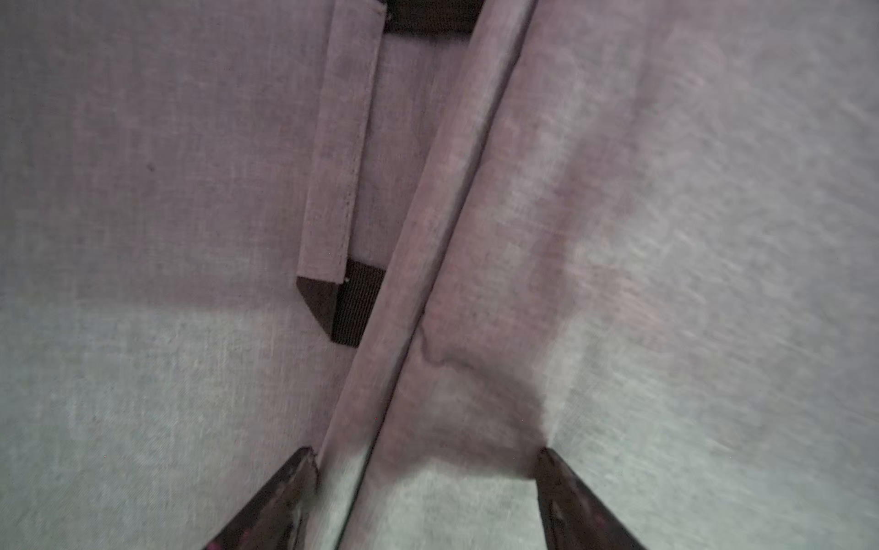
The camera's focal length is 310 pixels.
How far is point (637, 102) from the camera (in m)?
0.075
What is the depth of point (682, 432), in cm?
8.8
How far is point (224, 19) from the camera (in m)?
0.104
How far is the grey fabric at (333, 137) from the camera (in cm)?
10.8
